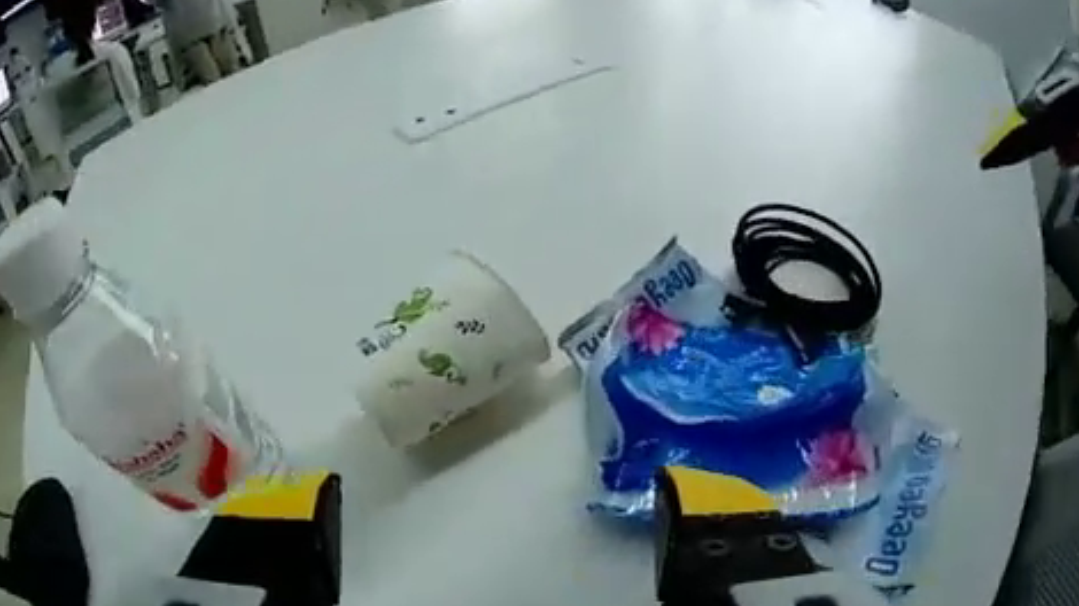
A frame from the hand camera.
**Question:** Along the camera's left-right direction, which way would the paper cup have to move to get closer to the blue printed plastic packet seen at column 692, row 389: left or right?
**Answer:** right

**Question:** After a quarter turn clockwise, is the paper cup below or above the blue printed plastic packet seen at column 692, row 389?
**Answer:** above

